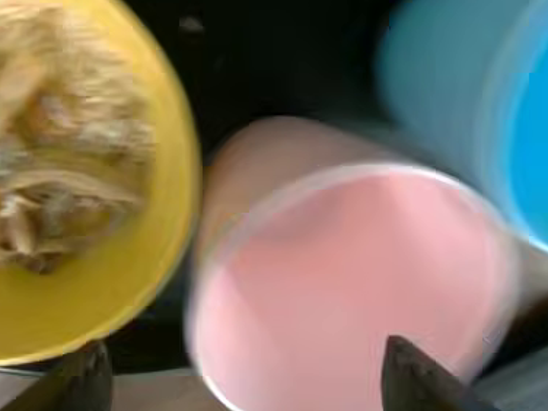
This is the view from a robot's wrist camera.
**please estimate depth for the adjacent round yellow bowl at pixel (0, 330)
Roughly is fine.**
15 centimeters

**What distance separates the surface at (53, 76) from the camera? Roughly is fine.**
15 centimeters

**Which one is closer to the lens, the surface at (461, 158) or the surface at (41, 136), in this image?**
The surface at (461, 158)

